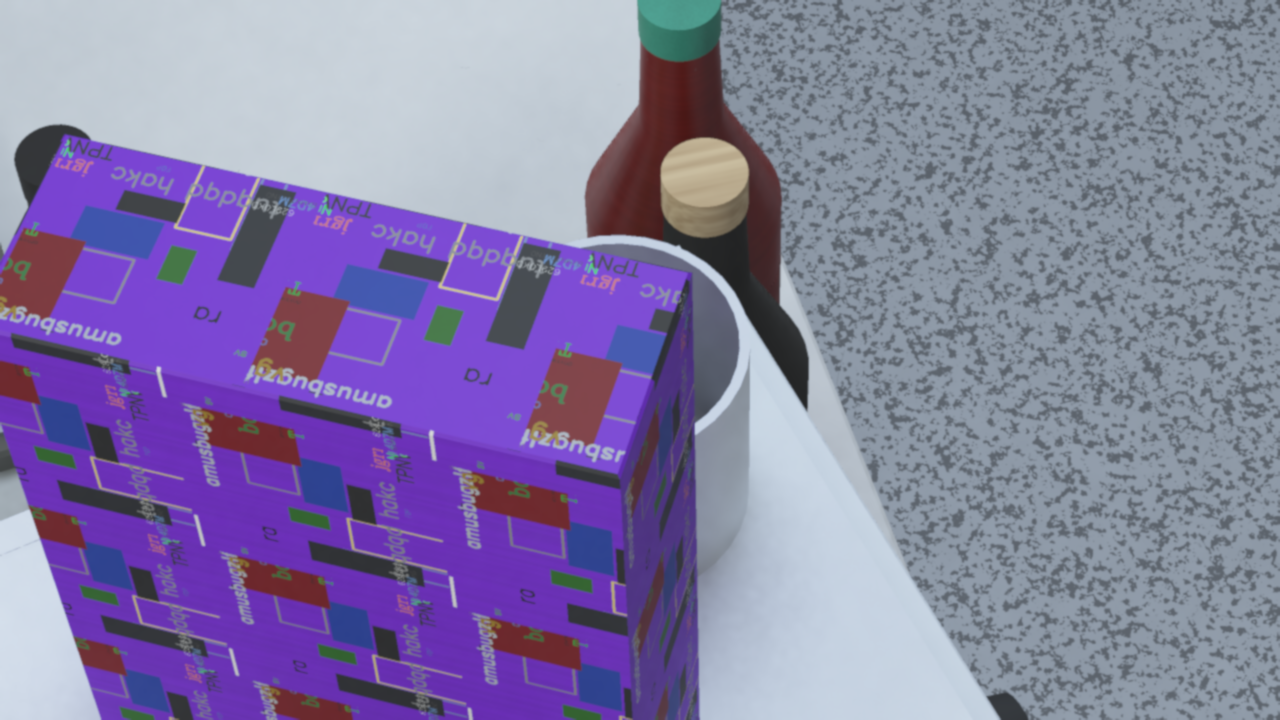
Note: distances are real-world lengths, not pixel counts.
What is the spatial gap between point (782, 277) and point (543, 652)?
25.83 inches

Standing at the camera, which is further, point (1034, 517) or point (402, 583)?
point (1034, 517)

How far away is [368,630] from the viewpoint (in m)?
0.805

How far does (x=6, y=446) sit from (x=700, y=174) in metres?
0.424

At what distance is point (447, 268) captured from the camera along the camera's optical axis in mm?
745

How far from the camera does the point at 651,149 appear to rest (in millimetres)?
1175

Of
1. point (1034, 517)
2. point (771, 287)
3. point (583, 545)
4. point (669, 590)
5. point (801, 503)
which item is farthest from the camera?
point (1034, 517)

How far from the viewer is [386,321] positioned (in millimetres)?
737

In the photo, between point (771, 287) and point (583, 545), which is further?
point (771, 287)

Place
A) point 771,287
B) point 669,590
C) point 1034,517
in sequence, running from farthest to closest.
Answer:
point 1034,517 → point 771,287 → point 669,590

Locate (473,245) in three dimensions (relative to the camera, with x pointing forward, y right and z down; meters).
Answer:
(0.749, -0.039, -0.027)

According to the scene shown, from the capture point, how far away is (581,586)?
2.478 ft

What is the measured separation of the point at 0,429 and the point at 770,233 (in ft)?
1.220

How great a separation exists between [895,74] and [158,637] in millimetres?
1588

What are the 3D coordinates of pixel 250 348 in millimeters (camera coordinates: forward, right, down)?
(733, -90, -3)

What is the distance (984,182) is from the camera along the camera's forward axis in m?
2.312

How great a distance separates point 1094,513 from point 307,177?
84.3 centimetres

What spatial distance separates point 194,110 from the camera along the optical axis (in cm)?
149.2

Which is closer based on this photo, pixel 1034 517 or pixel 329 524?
pixel 329 524

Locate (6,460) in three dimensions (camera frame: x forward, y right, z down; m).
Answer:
(1.371, -0.274, 0.043)

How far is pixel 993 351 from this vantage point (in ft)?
7.303

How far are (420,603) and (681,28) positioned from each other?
1.258 feet

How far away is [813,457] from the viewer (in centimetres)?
99.3
